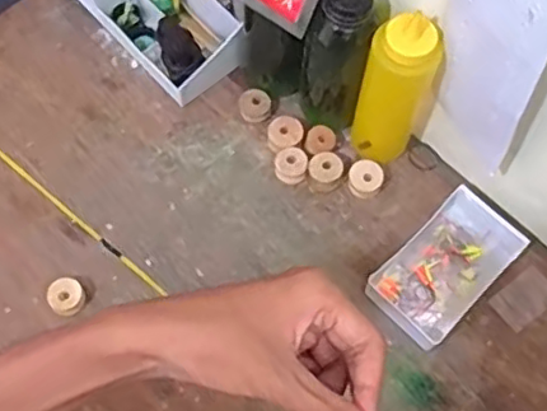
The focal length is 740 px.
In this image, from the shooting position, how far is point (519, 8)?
18.93 inches

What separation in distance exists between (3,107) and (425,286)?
46.1 centimetres

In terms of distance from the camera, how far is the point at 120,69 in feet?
2.58

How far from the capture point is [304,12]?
604 mm

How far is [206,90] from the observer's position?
2.541 feet

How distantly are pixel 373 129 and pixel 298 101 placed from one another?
3.71 inches

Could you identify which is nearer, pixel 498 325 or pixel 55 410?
pixel 55 410

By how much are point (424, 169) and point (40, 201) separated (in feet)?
1.26

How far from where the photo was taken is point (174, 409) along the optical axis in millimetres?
662

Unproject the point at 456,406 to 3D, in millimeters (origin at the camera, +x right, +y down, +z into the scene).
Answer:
(162, 178, 662)

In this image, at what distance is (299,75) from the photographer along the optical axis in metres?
0.74

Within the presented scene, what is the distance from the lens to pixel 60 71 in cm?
78.2

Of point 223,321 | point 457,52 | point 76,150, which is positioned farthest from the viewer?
point 76,150

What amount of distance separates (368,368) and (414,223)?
35.8 centimetres

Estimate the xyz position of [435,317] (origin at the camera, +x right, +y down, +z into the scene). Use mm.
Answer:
(149, 103, 682)

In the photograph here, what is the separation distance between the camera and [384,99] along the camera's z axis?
70.6cm

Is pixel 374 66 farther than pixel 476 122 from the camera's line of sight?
Yes

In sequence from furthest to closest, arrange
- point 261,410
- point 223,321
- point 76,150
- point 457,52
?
point 76,150, point 261,410, point 457,52, point 223,321

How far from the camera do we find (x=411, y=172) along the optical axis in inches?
29.44

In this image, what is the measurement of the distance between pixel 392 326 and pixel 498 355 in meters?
0.10

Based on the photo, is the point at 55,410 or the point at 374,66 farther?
the point at 374,66

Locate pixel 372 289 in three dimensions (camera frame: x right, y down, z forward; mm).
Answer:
(91, 77, 687)

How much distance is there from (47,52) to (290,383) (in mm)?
550
